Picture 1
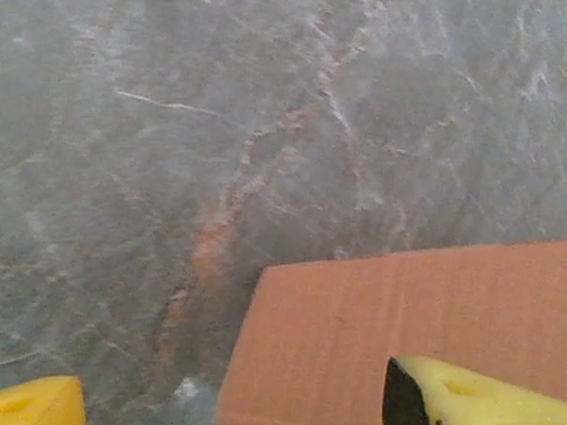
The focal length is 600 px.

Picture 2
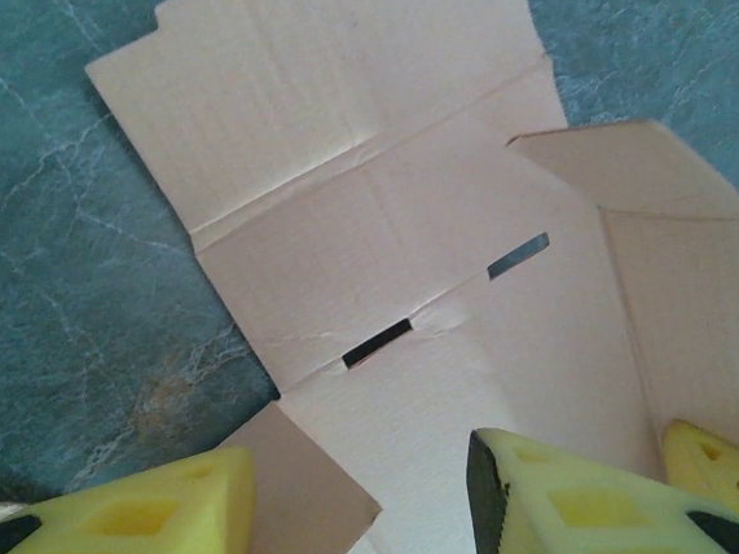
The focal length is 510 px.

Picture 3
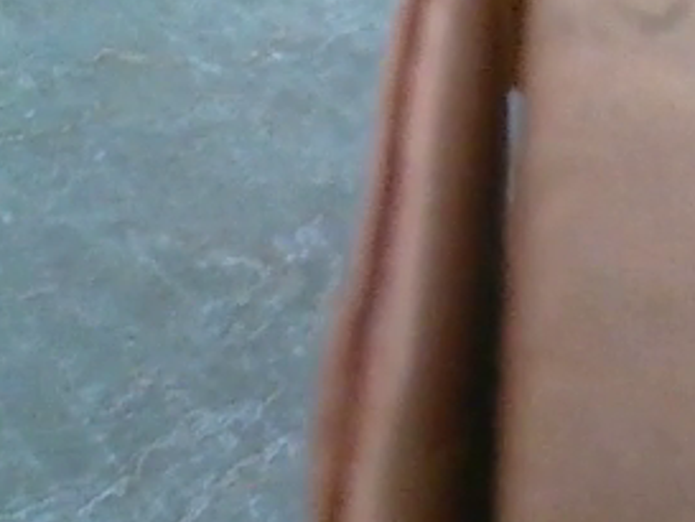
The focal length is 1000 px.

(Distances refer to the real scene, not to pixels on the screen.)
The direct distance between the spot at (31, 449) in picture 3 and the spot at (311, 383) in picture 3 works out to 92 millimeters.
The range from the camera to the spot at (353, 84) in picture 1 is 188 millimeters.
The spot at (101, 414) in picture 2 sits 107 millimeters from the camera.
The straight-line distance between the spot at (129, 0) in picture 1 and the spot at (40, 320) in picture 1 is 71 millimeters.
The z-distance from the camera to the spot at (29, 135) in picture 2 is 94 millimeters.
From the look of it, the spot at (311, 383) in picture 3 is 313 millimeters from the camera.
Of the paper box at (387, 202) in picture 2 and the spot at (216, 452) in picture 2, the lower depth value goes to the spot at (216, 452) in picture 2.
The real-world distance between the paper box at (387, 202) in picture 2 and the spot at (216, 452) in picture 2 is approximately 72 millimeters.
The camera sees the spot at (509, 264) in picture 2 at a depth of 145 millimeters.
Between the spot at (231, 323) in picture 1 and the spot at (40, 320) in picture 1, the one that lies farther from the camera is the spot at (231, 323) in picture 1.
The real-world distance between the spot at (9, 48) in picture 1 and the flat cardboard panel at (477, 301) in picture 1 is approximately 103 millimeters.
